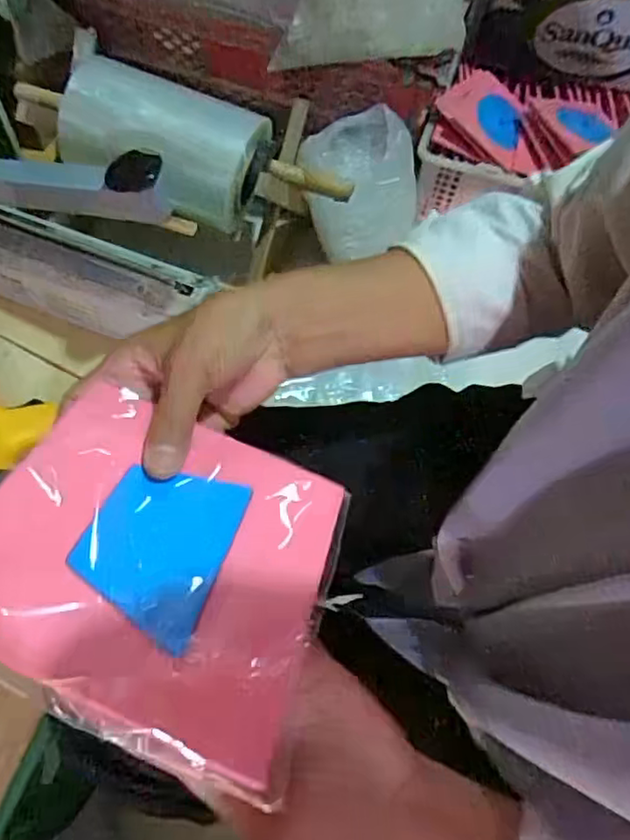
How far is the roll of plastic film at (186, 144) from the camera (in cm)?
88.6
